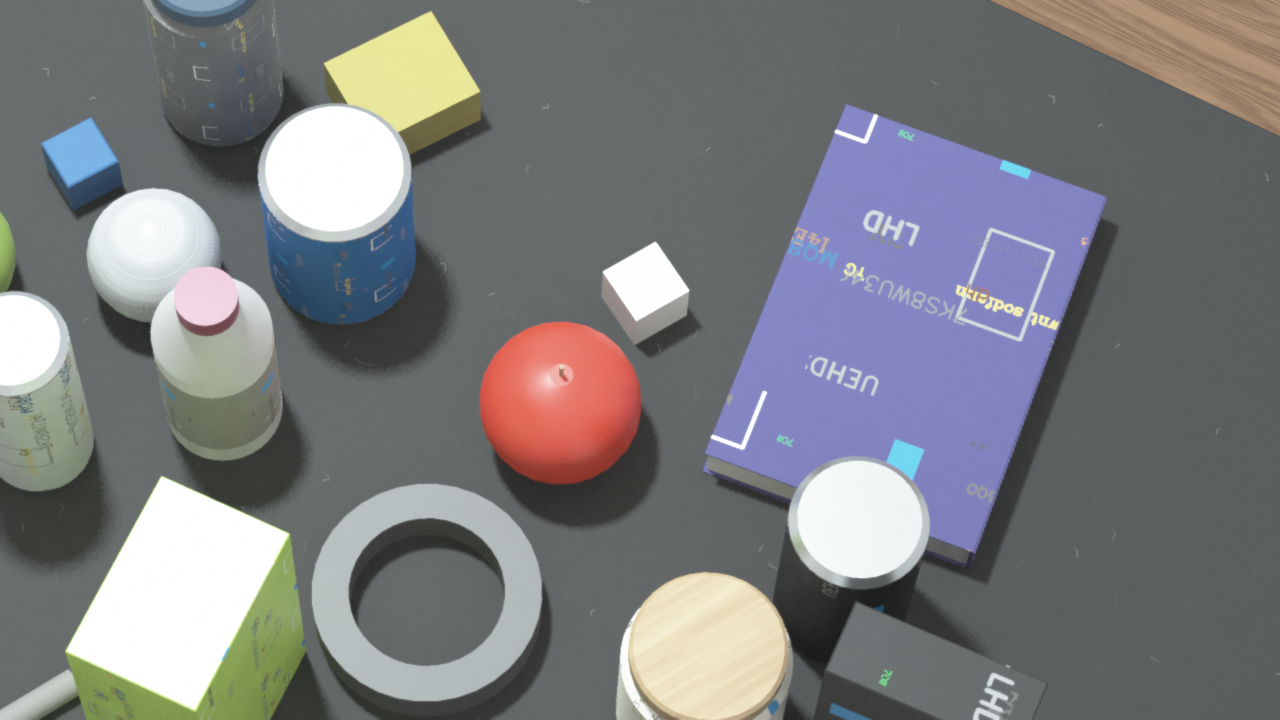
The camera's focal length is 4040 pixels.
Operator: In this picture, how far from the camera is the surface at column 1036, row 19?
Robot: about 3.01 m
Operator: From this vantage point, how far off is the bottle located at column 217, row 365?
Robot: about 1.91 m
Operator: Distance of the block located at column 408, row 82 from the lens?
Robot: about 2.06 m
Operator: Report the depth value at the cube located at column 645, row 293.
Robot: about 2.02 m
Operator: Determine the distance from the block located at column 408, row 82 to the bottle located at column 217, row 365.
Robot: about 0.22 m
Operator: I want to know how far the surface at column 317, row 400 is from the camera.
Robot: about 2.02 m
